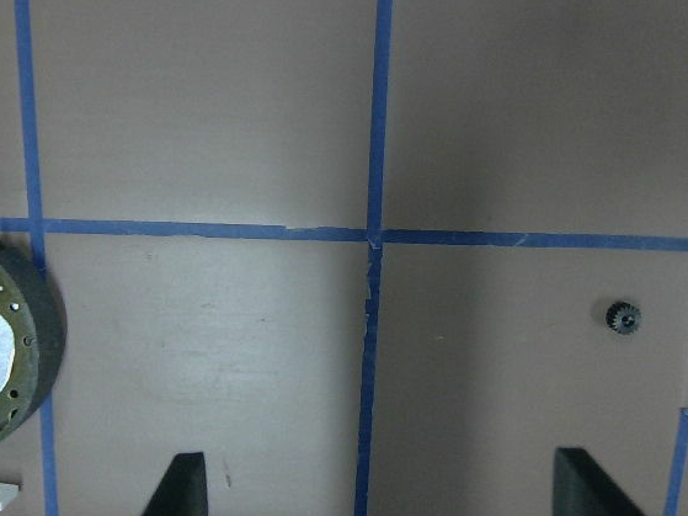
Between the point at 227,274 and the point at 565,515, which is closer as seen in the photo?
the point at 565,515

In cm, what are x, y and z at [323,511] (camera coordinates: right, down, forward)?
(-1.6, 19.6, 44.2)

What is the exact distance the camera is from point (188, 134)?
38.5 cm

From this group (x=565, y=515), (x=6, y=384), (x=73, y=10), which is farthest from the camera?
(x=6, y=384)

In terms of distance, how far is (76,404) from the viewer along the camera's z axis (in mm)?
422

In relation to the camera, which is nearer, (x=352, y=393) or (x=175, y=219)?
(x=175, y=219)

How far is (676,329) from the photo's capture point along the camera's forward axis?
0.42 metres

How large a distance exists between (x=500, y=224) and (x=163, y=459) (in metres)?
0.30

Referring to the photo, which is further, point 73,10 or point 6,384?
point 6,384

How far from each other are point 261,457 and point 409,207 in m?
0.22

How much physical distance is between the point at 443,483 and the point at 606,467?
0.12m

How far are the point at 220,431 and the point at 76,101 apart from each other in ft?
0.84

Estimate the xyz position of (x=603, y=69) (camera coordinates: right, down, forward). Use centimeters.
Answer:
(17.3, -12.5, 38.0)

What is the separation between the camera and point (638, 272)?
16.07 inches

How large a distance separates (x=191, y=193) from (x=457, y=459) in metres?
0.28

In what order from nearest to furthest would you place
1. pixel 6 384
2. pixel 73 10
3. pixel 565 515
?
pixel 565 515 < pixel 73 10 < pixel 6 384

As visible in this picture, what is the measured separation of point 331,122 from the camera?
385 mm

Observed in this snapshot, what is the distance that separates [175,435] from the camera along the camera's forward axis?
42.8cm

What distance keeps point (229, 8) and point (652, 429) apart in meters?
0.43

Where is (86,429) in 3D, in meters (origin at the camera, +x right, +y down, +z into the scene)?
(-0.194, 0.129, 0.426)

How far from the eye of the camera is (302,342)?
1.361ft

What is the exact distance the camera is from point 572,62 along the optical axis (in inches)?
14.92

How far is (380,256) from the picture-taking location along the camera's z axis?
40.3 cm
